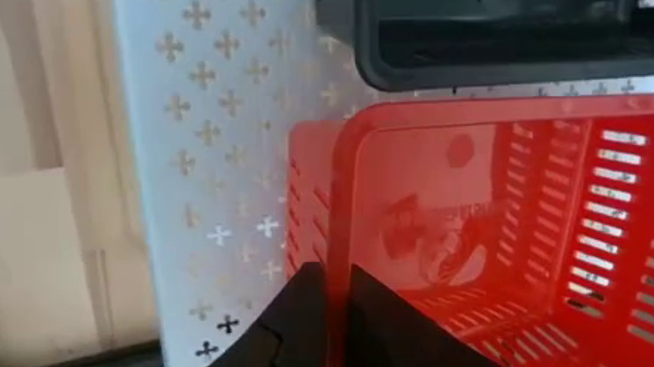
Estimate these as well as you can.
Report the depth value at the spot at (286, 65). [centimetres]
14.2
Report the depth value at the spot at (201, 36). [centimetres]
13.0
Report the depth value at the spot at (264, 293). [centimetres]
15.7
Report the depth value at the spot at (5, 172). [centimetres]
23.3
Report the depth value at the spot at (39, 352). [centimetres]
26.0
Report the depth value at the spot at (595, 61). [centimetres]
12.5
